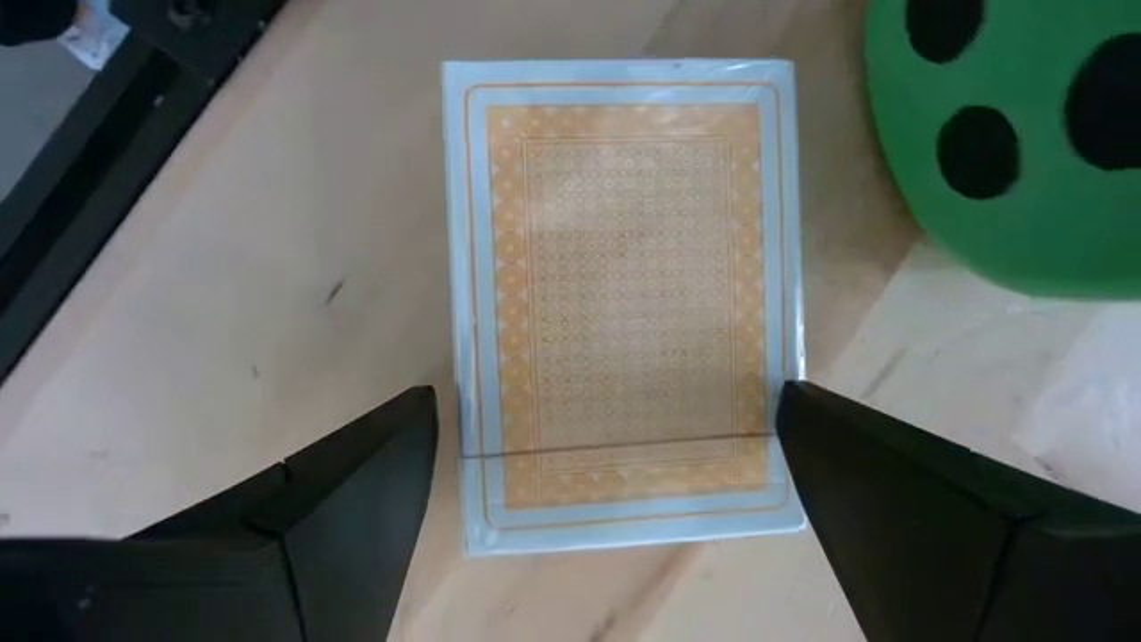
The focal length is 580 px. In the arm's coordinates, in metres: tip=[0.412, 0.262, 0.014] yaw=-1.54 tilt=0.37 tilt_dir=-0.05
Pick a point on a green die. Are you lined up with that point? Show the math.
Green die: at (1034, 132)
Spot straight below the gripper: (622, 416)
Gap right in the picture ≈ 0.062 m
Gap up in the picture ≈ 0.047 m
Picture right, in the arm's axes = (cos(yaw), sin(yaw)) = (cos(-1.54), sin(-1.54)) = (0.031, -1.000)
Picture up, in the arm's axes = (-sin(yaw), cos(yaw)) = (1.000, 0.031)
Move = gap right × picture right + gap up × picture up = 0.062 × (0.031, -1.000) + 0.047 × (1.000, 0.031) = (0.049, -0.061) m
Goal = tip + move = (0.412, 0.262) + (0.049, -0.061) = (0.461, 0.201) m
Length of the move = √(0.049² + (-0.061)²) = 0.078 m
Lined up (within 0.02 m)? 0.078 ≥ 0.02, so no
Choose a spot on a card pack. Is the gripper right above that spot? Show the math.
Card pack: at (619, 305)
Spot straight below the gripper: (622, 416)
Gap right in the picture ≈ -0.001 m
Gap up in the picture ≈ 0.020 m
Picture right, in the arm's axes = (cos(yaw), sin(yaw)) = (cos(-1.54), sin(-1.54)) = (0.031, -1.000)
Picture up, in the arm's axes = (-sin(yaw), cos(yaw)) = (1.000, 0.031)
Move = gap right × picture right + gap up × picture up = -0.001 × (0.031, -1.000) + 0.020 × (1.000, 0.031) = (0.020, 0.002) m
Goal = tip + move = (0.412, 0.262) + (0.020, 0.002) = (0.432, 0.264) m
Length of the move = √(0.020² + 0.002²) = 0.02010 m
Lined up (within 0.02 m)? 0.02010 ≥ 0.02, so no
